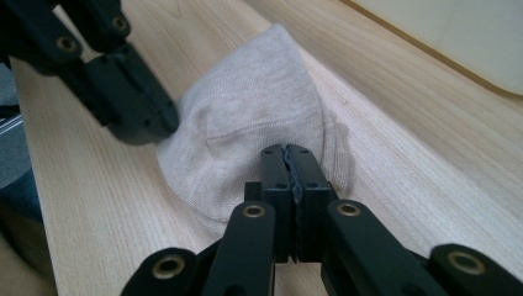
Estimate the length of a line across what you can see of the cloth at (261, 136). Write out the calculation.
Real size ~ 6.4 cm
Edges: (174, 190), (321, 101)
Size in pixels = sqrt((321 - 174)**2 + (190 - 101)**2) = 172 px
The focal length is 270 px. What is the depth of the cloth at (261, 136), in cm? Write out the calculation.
Depth = focal length * real size / size in pixels = 270 * 6.4 / 172 = 10.0 cm
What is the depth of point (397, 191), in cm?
11.2
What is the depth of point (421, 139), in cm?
12.1
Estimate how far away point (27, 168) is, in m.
0.971
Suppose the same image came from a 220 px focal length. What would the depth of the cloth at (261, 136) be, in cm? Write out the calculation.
Depth = focal length * real size / size in pixels = 220 * 6.4 / 172 = 8.2 cm
